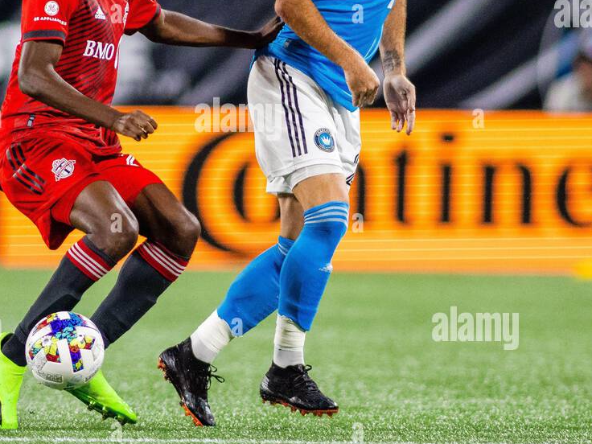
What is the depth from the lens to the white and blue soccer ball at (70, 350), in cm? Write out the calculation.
Edges: (25, 350), (104, 350)
Physical span across the view ≈ 27.6 cm
Span in the image = 104 − 25 = 79 px
Focal length ≈ 1510 px
Distance = focal length × physical span / span in the image = 1510 × 27.6 / 79 = 527.5 cm
